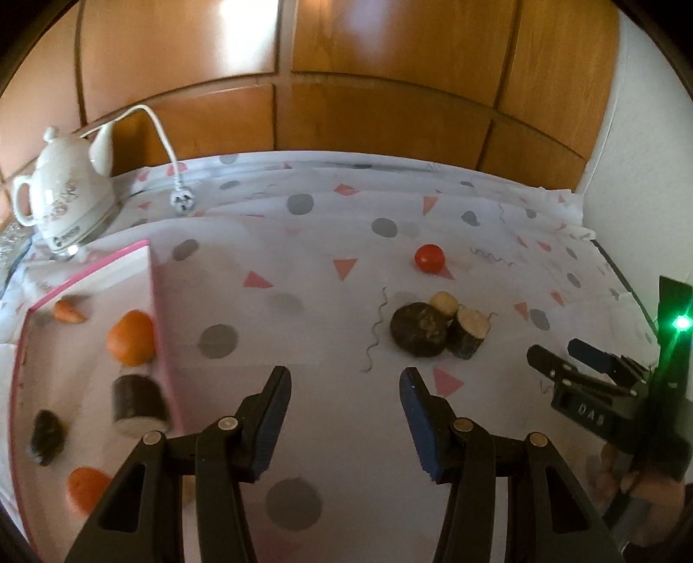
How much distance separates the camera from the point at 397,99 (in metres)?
0.336

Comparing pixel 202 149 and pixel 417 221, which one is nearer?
pixel 417 221

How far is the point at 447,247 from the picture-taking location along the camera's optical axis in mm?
288

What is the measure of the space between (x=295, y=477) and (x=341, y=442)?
0.035 meters

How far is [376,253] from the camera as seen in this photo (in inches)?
10.38

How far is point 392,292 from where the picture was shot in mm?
231

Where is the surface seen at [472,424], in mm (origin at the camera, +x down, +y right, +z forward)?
(41, 42, 74)

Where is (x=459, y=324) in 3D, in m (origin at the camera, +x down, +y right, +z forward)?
(0.017, 0.085, 0.183)

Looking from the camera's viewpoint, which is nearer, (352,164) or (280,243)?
(280,243)

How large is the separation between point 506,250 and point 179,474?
388mm

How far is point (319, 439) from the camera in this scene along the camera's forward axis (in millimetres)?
140

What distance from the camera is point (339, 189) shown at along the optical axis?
1.134 ft

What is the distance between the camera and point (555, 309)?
24.4cm

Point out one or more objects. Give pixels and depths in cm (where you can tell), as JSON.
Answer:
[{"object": "orange", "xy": [131, 337], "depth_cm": 13.0}, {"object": "dark cut stub", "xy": [139, 405], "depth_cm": 10.2}, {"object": "dark oval fruit", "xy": [46, 438]}, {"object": "green light", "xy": [682, 323]}, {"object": "pink-rimmed tray", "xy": [160, 329]}]

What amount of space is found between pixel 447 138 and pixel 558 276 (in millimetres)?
306

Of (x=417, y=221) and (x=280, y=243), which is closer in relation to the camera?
(x=280, y=243)

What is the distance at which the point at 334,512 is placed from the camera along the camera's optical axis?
11.1 cm

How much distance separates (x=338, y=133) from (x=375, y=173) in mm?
97
